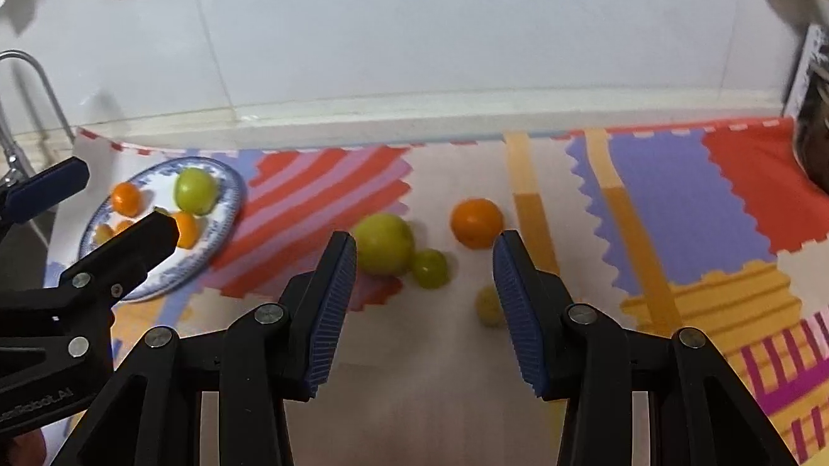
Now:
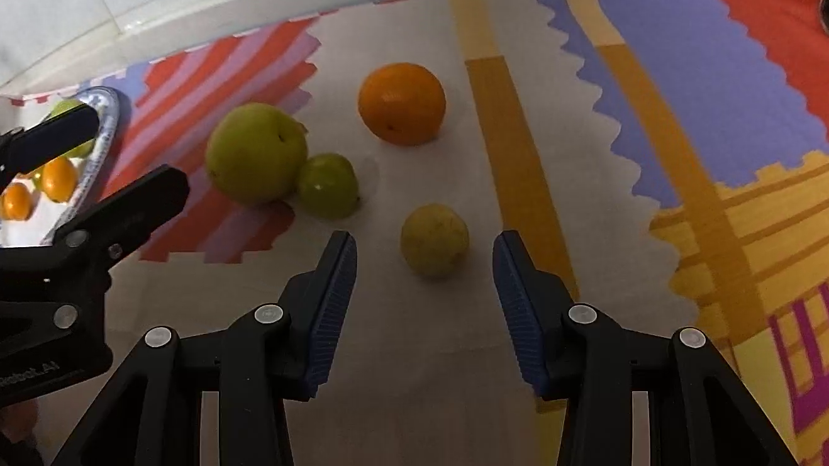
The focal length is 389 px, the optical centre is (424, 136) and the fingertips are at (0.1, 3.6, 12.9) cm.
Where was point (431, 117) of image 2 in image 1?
[493, 232]
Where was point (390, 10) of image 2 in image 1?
[463, 150]
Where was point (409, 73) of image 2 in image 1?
[483, 205]
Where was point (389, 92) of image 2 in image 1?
[471, 217]
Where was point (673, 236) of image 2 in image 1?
[634, 312]
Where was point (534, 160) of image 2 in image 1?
[553, 263]
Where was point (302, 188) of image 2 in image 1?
[413, 270]
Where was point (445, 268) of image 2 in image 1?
[499, 319]
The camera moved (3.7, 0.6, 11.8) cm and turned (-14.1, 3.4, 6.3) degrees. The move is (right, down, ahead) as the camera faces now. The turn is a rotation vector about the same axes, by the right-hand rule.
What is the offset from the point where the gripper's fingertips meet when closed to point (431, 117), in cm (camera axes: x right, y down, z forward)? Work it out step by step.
Match in image 1: (493, 232)
Lens distortion: too large to triangulate
Depth by eye: about 18.0 cm
Right of the camera = (x - centre x) * depth / focal length = (431 - 424) * 18.0 / 389 = 0.3 cm
Down from the camera = (y - centre y) * depth / focal length = (117 - 136) * 18.0 / 389 = -0.9 cm
From the fingertips = (right, down, depth) - fingertips = (0.3, -0.9, 18.0) - (0.1, 3.6, 12.9) = (0.2, -4.5, 5.1) cm
Between the fingers? no
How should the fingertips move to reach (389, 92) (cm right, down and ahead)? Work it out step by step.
Match in image 1: (471, 217)
Lens distortion: small
Without the rotation = (471, 217) rotated by (14.1, -3.4, -6.3) degrees = (450, 116)
Parallax in x = 450 - 389 = 61 px
Pixels from centre = 450 - 424 = 26 px
Depth = (focal length * move right - pixels from centre * move ahead) / parallax = (389 * 3.7 - 26 * 11.8) / 61 = (1439.3 - 306.8) / 61 = 1132.5 / 61 = 18.6 cm
Right of the camera = (x - centre x) * depth / focal length = (389 - 424) * 18.6 / 389 = -1.7 cm
Down from the camera = (y - centre y) * depth / focal length = (92 - 136) * 18.6 / 389 = -2.1 cm
From the fingertips = (right, down, depth) - fingertips = (-1.7, -2.1, 18.6) - (0.1, 3.6, 12.9) = (-1.8, -5.7, 5.7) cm
Between the fingers? no
